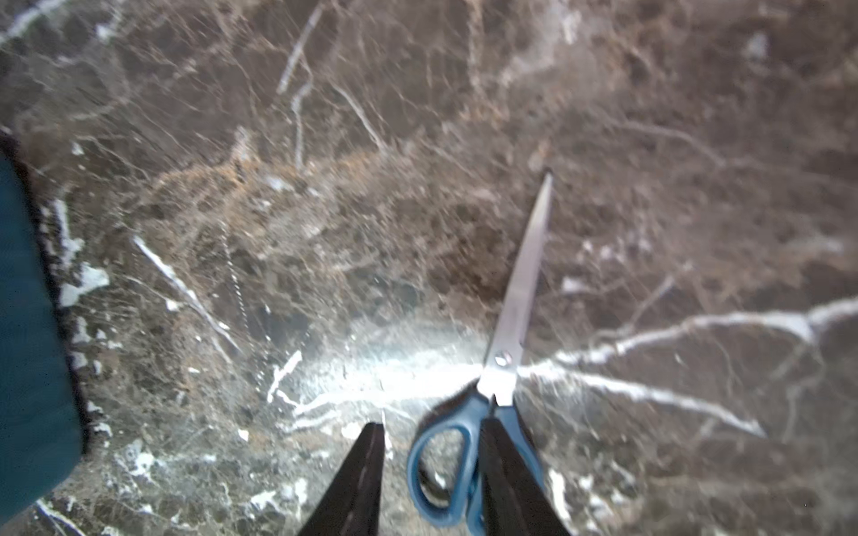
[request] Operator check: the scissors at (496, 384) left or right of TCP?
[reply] Right.
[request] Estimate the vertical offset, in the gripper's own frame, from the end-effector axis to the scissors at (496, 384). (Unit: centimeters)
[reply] Down by 2.3 cm.
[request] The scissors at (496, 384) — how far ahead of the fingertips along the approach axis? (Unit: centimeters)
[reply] About 4.4 cm.
